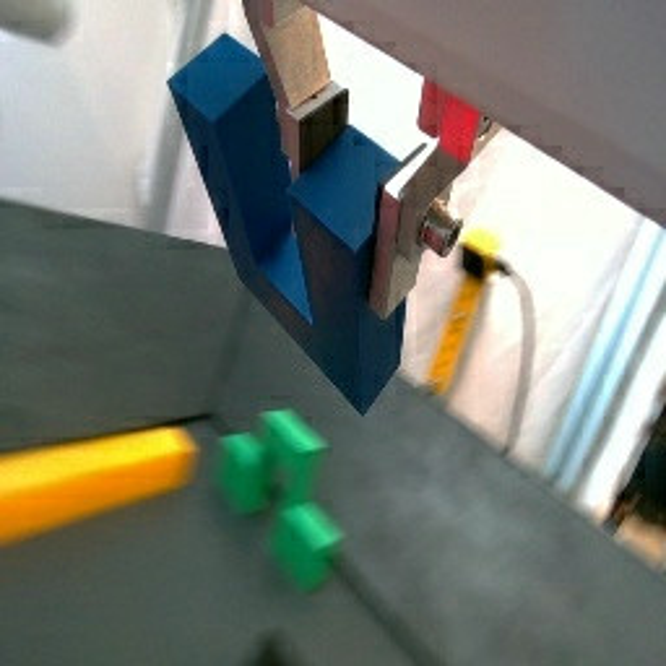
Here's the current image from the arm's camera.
In terms of distance to the camera, between the spot at <597, 360> and the spot at <391, 120> the larger belongs to the spot at <391, 120>.
Looking through the camera, the spot at <68, 532> is about three hundred sixty-two millimetres away.
The camera sees the spot at <128, 558> at a depth of three hundred sixty-seven millimetres.
The spot at <162, 165> lies at roughly eight hundred ninety-three millimetres from the camera.
Seen from the camera, the spot at <539, 425> lies at a depth of five hundred thirty-four millimetres.
